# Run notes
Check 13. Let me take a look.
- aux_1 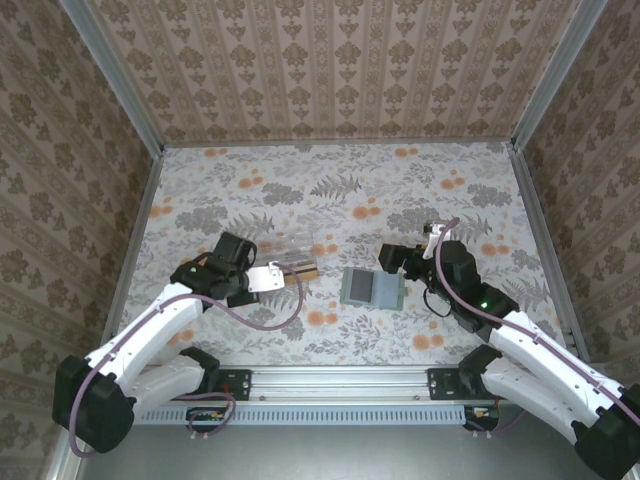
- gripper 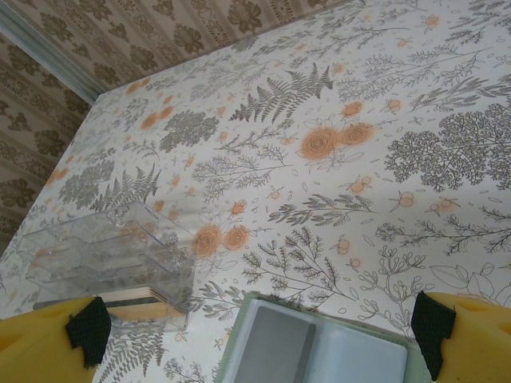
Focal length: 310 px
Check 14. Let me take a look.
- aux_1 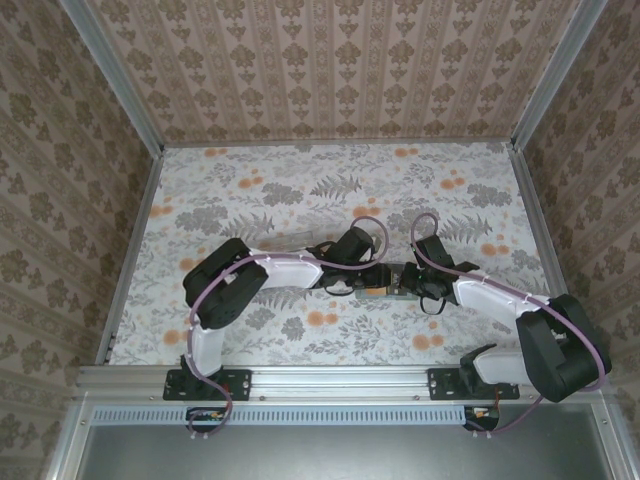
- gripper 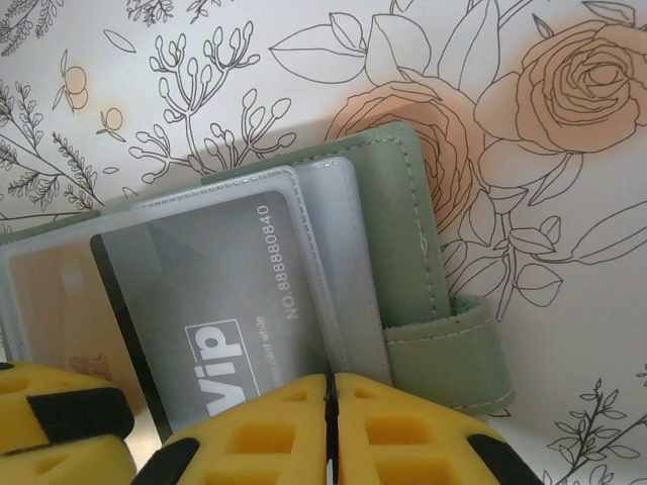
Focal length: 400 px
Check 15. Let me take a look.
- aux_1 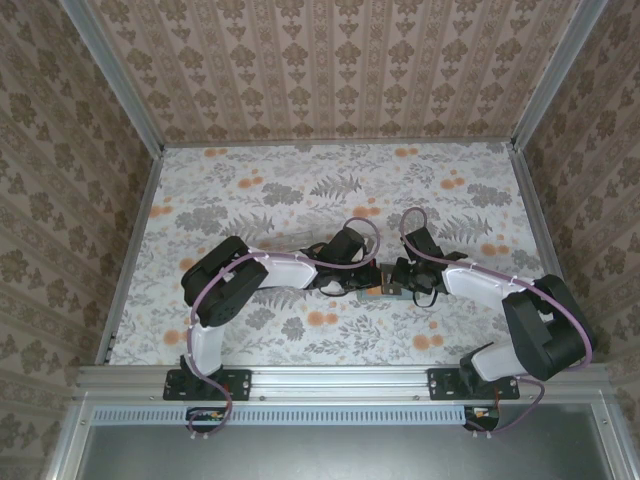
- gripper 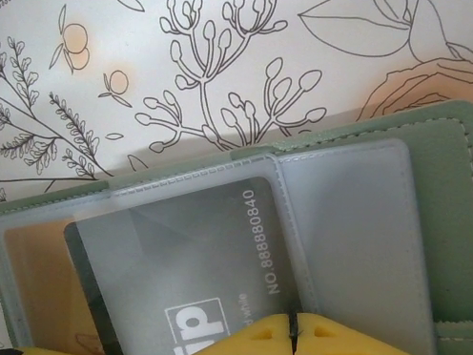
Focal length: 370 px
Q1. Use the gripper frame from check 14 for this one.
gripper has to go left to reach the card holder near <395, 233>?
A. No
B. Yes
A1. A.

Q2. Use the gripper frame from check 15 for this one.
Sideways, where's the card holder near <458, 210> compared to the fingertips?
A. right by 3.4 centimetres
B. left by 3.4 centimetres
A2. A.

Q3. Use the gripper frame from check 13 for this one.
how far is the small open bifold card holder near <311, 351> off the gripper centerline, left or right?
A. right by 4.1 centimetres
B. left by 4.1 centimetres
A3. A.

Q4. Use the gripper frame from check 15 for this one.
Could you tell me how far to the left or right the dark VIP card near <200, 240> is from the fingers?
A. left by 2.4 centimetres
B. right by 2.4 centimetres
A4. A.

